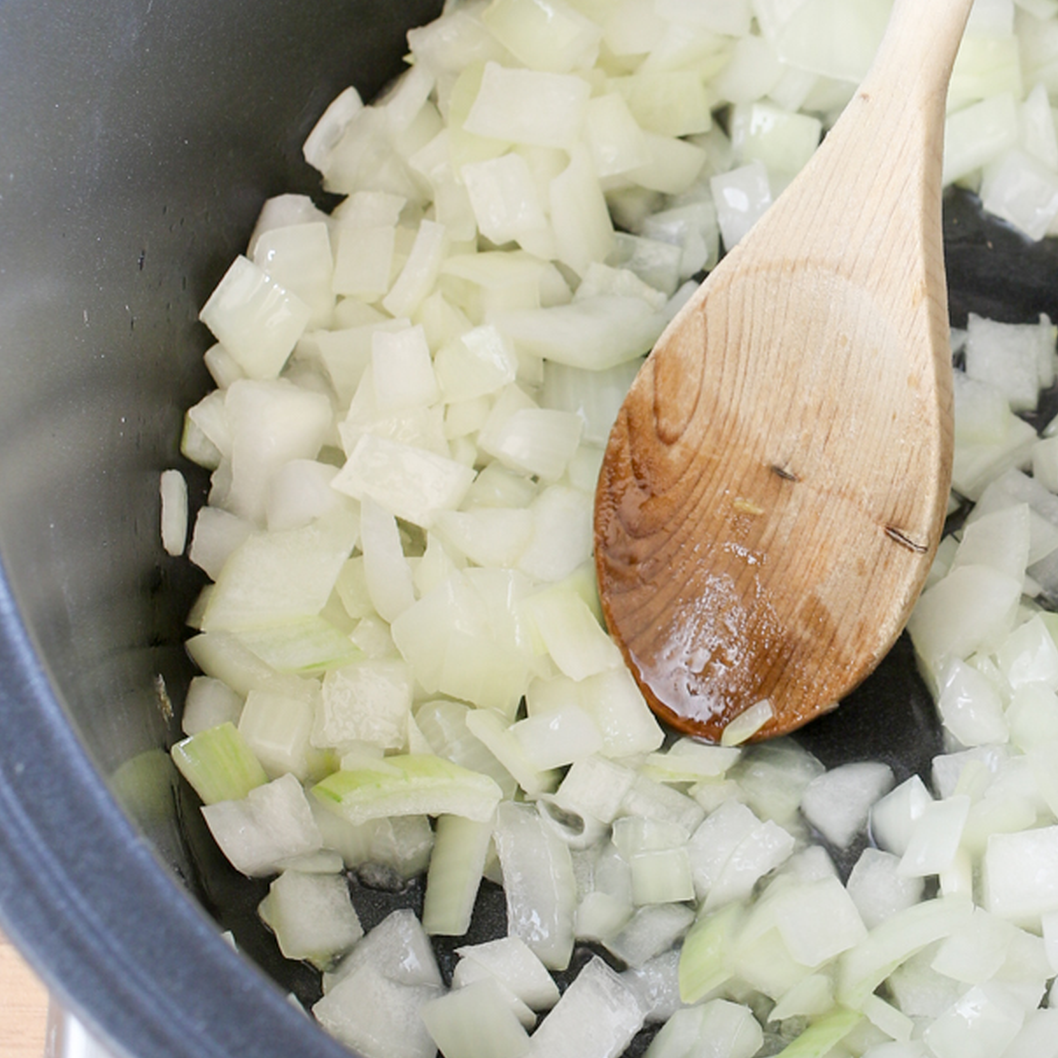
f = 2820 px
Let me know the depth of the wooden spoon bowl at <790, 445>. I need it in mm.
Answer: 384 mm
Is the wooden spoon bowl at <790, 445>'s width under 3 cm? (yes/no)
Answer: no
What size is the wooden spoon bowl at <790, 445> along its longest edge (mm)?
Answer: 92 mm
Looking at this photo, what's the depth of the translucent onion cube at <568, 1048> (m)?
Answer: 0.371 m
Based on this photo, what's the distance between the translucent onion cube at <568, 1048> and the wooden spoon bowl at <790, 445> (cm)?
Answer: 8.5 cm
